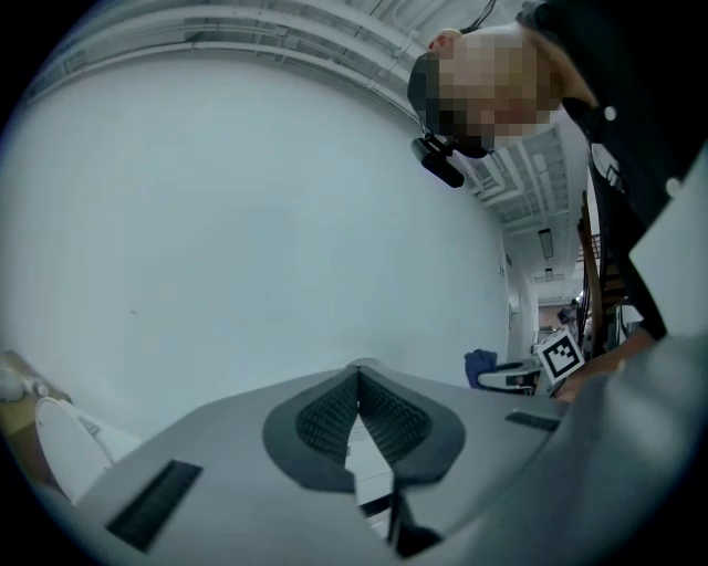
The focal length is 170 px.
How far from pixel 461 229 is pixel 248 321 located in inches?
54.78

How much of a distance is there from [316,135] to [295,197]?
36.4 cm

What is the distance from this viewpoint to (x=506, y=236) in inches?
76.58

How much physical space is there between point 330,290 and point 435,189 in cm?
101.4

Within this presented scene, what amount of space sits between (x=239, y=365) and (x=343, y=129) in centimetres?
107.0

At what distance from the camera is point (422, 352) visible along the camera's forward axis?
0.724 meters

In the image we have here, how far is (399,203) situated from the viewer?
76.6 cm

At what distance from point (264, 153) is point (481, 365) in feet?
2.908

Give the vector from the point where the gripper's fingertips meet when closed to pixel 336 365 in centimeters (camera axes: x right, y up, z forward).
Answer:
(-6.4, -21.9, 41.2)

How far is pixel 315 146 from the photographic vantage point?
57.5cm

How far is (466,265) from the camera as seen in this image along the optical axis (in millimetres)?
1046

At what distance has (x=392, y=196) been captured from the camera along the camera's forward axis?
74.7 centimetres

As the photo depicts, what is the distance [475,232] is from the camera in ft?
4.065

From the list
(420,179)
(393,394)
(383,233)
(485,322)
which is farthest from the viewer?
(485,322)

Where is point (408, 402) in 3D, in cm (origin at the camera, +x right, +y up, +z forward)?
(2.5, -5.3, 6.3)

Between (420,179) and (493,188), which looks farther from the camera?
(493,188)

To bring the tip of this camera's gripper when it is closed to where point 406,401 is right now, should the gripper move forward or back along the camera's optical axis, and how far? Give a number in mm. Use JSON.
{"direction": "back", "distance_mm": 45}

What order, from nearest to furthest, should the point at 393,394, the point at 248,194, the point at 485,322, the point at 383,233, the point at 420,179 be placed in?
the point at 393,394
the point at 248,194
the point at 383,233
the point at 420,179
the point at 485,322

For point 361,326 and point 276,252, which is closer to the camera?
point 276,252

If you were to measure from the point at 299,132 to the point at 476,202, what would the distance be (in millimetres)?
1750

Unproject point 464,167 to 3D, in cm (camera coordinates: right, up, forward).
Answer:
(102.5, 108.5, 120.3)

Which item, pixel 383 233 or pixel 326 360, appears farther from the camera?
pixel 383 233

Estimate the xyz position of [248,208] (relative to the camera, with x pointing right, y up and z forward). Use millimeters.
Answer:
(-324, 232, 439)

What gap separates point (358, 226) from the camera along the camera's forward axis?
2.060 ft

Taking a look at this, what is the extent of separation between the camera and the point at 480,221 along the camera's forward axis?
4.522 ft

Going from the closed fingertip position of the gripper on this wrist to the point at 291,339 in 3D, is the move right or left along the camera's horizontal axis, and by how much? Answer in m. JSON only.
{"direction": "left", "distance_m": 0.193}

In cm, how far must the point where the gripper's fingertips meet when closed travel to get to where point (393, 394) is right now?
3.9
